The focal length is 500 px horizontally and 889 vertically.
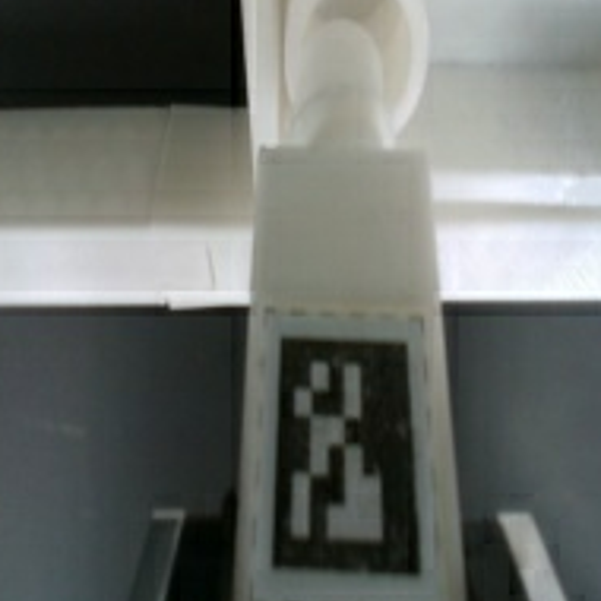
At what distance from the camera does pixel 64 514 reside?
10.38 inches

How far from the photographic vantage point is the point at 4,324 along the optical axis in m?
0.210

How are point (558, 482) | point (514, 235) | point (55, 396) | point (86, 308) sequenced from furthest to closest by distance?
point (558, 482) > point (55, 396) > point (86, 308) > point (514, 235)

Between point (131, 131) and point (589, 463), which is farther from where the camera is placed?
point (589, 463)

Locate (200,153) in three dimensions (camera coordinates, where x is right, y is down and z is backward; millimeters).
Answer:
(-30, -25, -153)

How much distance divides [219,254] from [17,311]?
0.360 ft

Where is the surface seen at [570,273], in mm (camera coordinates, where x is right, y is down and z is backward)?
(79, -4, -144)

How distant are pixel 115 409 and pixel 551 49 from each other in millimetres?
194

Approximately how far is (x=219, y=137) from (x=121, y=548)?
17.4cm

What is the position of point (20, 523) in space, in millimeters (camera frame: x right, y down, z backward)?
(-146, 65, -266)

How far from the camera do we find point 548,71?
0.470ft

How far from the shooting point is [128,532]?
27.0 centimetres

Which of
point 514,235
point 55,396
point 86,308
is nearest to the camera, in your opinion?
point 514,235

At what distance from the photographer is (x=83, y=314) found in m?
0.206

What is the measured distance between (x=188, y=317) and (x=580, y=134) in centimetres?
14.5

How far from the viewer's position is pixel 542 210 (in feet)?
0.445

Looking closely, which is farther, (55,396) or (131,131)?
(55,396)

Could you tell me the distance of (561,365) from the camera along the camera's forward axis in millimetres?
214

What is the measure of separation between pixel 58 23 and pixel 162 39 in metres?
0.030

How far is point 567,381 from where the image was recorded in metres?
0.219

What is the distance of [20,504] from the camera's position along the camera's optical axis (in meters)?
0.260
